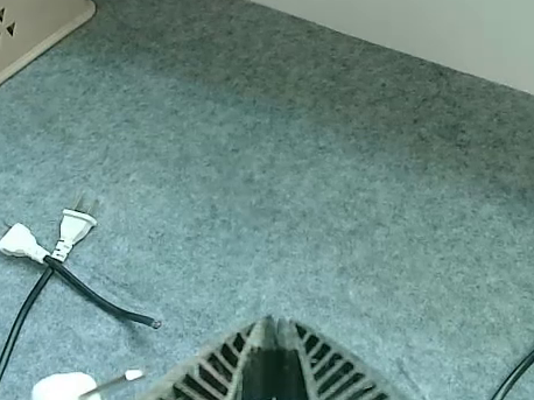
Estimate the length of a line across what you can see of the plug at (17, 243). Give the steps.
Real span ≈ 3.0 cm
Edges: (7, 233), (35, 261)
Span in pixels = √((35 − 7)² + (261 − 233)²) = 40 px
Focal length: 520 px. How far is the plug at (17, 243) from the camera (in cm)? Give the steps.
Distance from the camera = focal length × real span ÷ span in pixels = 520 × 3.0 ÷ 40 = 39.0 cm
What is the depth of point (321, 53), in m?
0.47
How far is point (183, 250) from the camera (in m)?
0.38
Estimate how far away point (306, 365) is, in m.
0.10
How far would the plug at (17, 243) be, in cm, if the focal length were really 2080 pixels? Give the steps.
Distance from the camera = focal length × real span ÷ span in pixels = 2080 × 3.0 ÷ 40 = 156.0 cm
